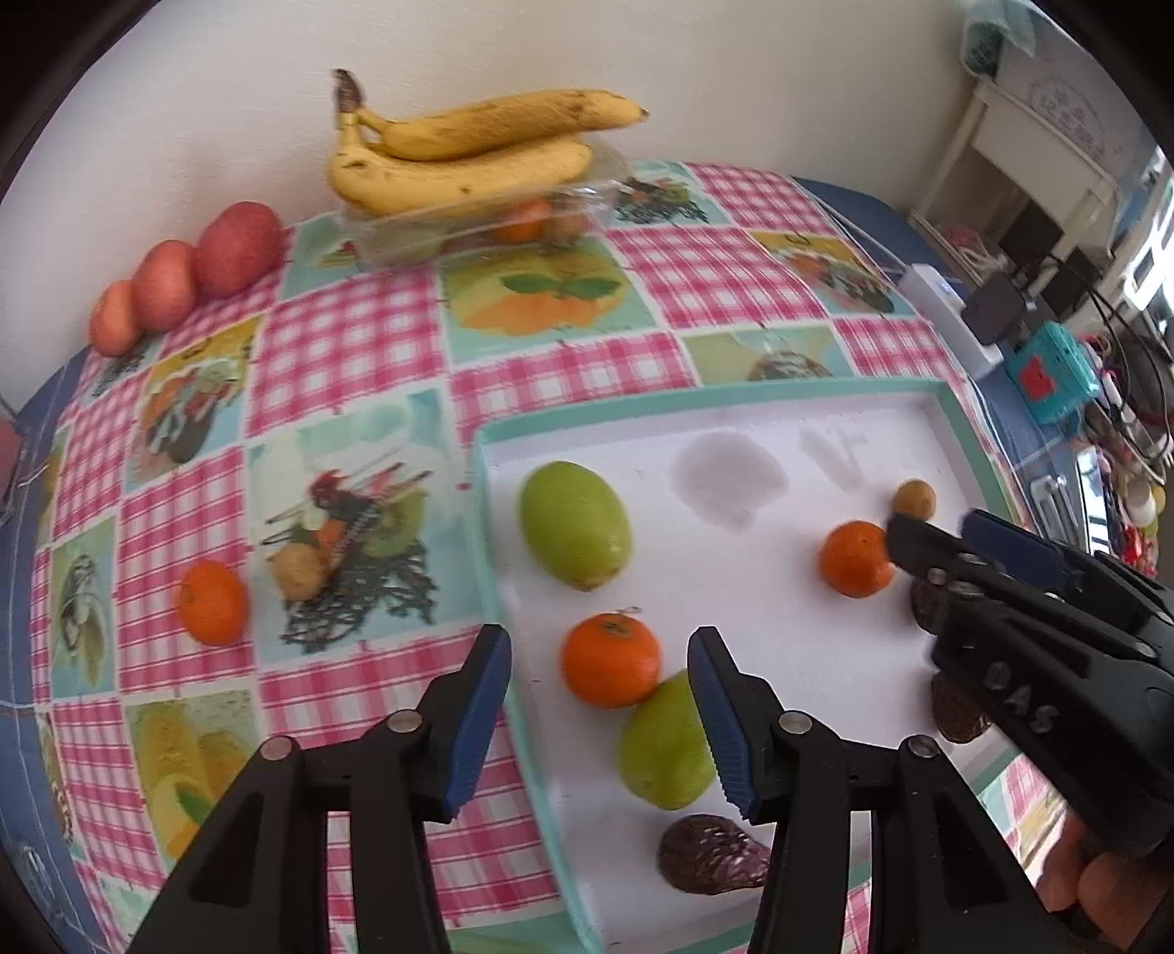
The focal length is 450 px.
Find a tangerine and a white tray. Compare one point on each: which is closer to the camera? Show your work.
Tangerine: at (609, 654), depth ≈ 14.2 cm
White tray: at (845, 660), depth ≈ 17.6 cm
Depths: 14.2 < 17.6
Closer: tangerine
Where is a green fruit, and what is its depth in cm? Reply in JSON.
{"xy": [666, 763], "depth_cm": 12.8}
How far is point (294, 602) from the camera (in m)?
0.17
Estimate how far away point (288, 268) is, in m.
0.25
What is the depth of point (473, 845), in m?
0.14
